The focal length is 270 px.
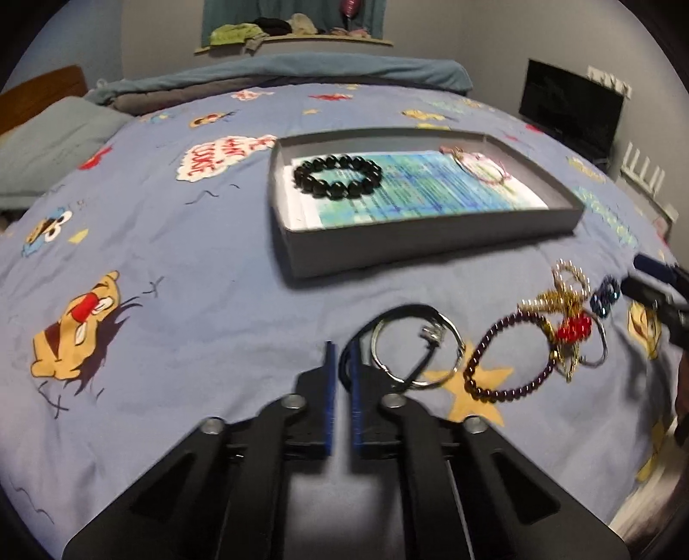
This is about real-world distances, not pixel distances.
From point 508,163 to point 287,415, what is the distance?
374 mm

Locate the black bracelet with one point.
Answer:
(338, 177)

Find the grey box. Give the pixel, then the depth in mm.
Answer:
(431, 246), 164 mm

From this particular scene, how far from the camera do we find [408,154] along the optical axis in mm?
300

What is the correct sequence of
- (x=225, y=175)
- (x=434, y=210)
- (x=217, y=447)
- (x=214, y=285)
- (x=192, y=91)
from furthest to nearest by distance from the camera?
(x=192, y=91), (x=225, y=175), (x=434, y=210), (x=214, y=285), (x=217, y=447)

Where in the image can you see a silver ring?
[418, 347]

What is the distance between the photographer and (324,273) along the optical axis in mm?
160

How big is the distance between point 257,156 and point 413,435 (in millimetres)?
326

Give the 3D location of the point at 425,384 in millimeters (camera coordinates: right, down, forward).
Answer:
(38, 47, 115)

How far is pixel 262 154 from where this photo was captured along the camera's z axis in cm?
29.3

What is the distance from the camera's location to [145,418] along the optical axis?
8.4 centimetres

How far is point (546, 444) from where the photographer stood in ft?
0.292

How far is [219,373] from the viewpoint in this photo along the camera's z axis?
10.9 centimetres

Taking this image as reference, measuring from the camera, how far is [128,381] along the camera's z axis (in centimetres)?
9.4

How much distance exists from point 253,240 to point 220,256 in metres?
0.027

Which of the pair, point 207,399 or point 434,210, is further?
point 434,210

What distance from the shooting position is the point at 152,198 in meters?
0.227

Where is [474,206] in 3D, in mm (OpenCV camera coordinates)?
(124, -74, 224)

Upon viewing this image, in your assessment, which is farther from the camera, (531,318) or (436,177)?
(436,177)

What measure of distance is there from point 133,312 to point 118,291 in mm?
40
